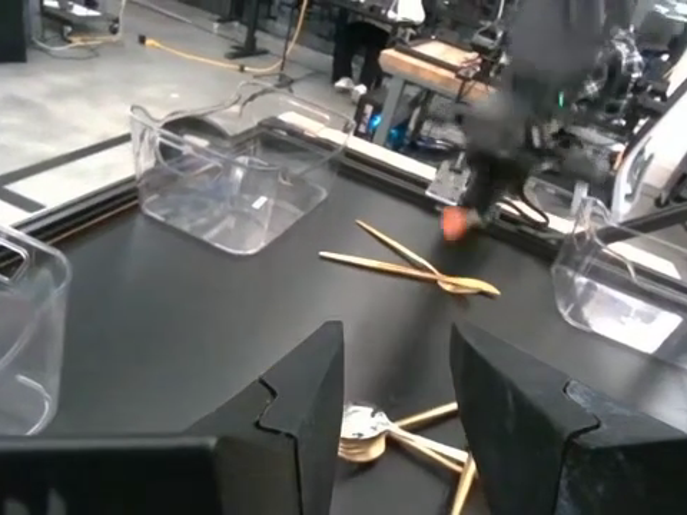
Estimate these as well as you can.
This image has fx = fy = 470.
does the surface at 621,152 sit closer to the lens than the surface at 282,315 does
no
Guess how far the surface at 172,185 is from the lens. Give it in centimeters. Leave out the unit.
48.7
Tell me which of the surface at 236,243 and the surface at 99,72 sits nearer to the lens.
surface at 236,243
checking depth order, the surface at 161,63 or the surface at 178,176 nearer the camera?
surface at 178,176
